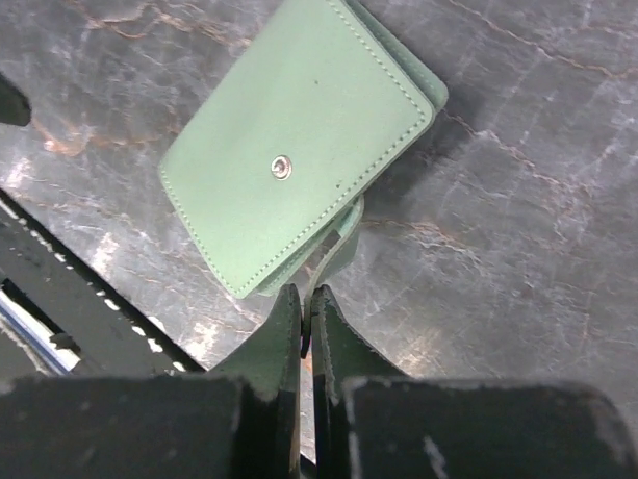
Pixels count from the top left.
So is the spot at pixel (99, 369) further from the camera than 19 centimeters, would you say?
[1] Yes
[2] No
[1]

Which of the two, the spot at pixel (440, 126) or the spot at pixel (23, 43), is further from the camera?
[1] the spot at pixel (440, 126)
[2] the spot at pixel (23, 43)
[2]

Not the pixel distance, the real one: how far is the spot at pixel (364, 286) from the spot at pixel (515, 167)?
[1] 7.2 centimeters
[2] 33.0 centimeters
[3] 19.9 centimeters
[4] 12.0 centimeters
[1]

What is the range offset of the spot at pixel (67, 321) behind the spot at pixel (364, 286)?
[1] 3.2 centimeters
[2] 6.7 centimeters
[2]

